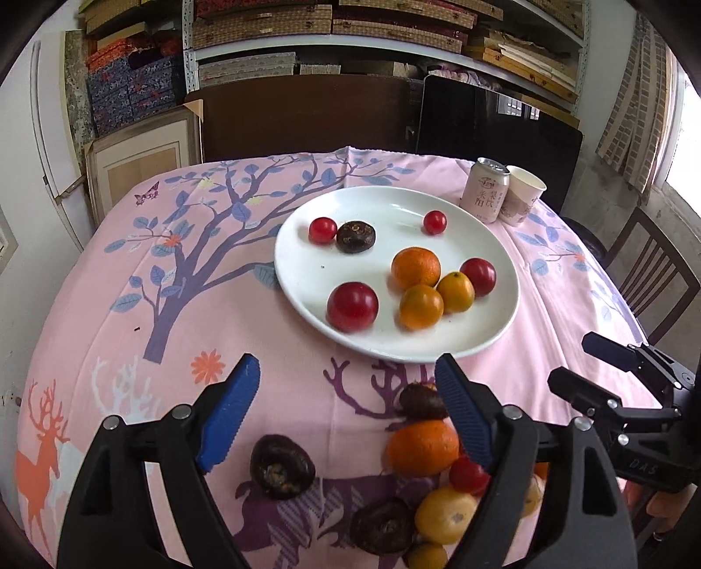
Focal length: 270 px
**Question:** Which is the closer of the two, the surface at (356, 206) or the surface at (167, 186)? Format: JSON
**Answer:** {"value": "surface at (356, 206)"}

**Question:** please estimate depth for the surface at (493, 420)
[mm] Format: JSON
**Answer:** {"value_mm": 67}

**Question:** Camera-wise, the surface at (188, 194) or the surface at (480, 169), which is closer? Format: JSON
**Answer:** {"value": "surface at (480, 169)"}

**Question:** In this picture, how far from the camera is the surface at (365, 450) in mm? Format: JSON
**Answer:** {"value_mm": 163}

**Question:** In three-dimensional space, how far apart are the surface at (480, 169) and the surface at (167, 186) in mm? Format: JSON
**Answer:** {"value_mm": 529}

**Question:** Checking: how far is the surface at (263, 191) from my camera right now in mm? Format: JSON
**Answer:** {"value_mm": 387}

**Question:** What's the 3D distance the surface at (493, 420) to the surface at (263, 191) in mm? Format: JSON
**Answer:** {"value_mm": 412}

